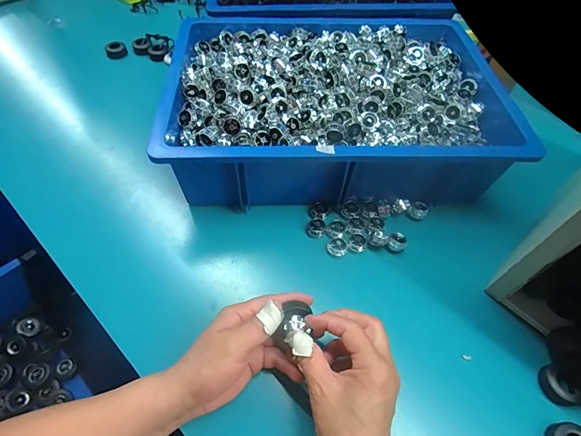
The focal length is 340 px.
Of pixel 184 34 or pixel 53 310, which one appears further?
pixel 53 310

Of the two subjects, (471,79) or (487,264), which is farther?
(471,79)

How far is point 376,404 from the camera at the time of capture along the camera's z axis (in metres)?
0.257

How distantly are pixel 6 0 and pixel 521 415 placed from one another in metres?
1.294

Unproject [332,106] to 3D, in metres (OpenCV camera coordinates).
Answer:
(0.054, -0.144, 0.438)

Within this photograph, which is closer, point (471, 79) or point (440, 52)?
point (471, 79)

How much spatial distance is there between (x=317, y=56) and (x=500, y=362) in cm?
43.9

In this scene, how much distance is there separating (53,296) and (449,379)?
2.167 ft

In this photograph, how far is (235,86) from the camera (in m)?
0.435

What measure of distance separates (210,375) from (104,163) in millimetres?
390

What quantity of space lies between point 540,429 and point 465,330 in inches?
4.13

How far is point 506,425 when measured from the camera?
328 mm

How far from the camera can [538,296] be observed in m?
0.398

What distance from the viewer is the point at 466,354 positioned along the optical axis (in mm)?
364

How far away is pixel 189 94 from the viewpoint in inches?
18.26

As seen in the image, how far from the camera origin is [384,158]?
384 mm

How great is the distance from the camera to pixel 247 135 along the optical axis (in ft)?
1.357

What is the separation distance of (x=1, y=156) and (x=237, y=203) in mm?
427

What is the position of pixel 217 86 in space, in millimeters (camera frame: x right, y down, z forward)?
(-97, -174, 447)

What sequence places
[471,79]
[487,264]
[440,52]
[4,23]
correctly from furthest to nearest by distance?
[4,23]
[440,52]
[471,79]
[487,264]

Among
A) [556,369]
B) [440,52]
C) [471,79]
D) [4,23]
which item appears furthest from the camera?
[4,23]

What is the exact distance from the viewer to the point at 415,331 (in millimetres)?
377

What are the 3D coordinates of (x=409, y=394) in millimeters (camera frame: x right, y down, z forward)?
(120, 178, 341)
